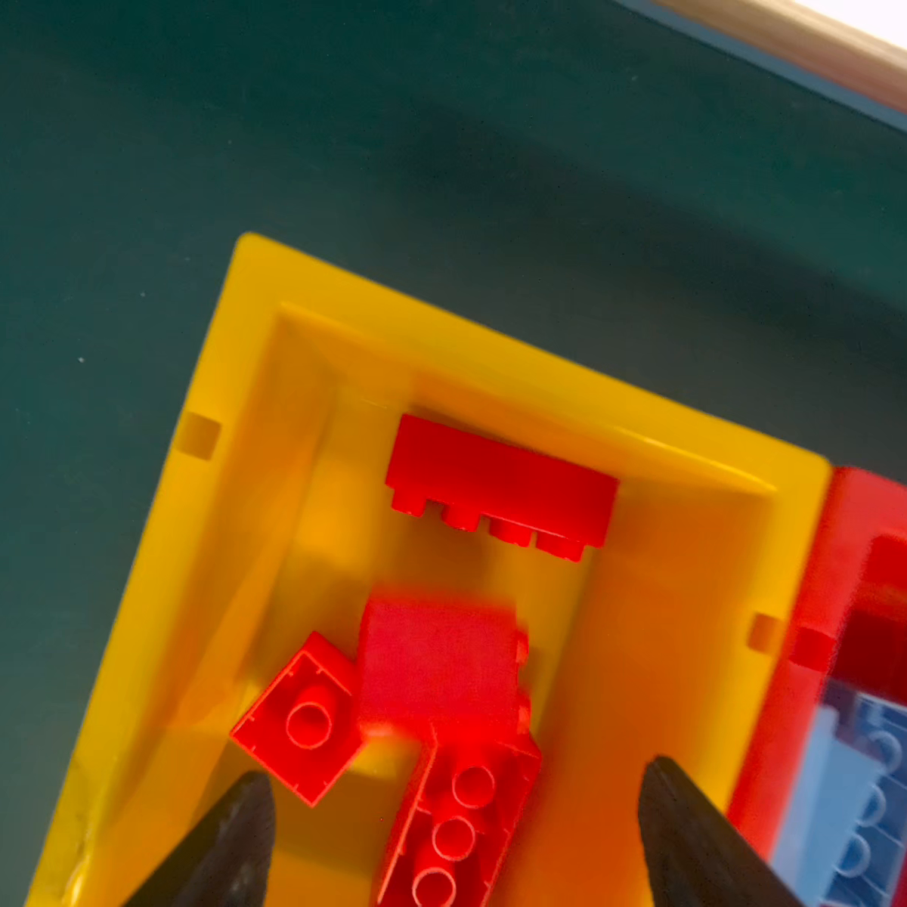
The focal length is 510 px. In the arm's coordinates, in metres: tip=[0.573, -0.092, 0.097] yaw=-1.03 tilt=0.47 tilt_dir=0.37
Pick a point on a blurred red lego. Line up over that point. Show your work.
Blurred red lego: pixel (438, 669)
Going straight down, the gripper lands at: (435, 694)
Error right in the image ~ 0.001 m
Error up in the image ~ 0.004 m
Image right, in the arm's axes = (cos(yaw), sin(yaw)) = (cos(-1.03), sin(-1.03)) = (0.515, -0.857)
Image up, in the arm's axes = (-sin(yaw), cos(yaw)) = (0.857, 0.515)
Move = error right * image right + error up * image up = 0.001 * (0.515, -0.857) + 0.004 * (0.857, 0.515) = (0.004, 0.001) m
New position = tip + move = (0.573, -0.092) + (0.004, 0.001) = (0.577, -0.091) m
Length of the move = sqrt(0.004**2 + 0.001**2) = 0.004 m
Lined up already (within 0.02 m)? 0.004 < 0.02, so yes
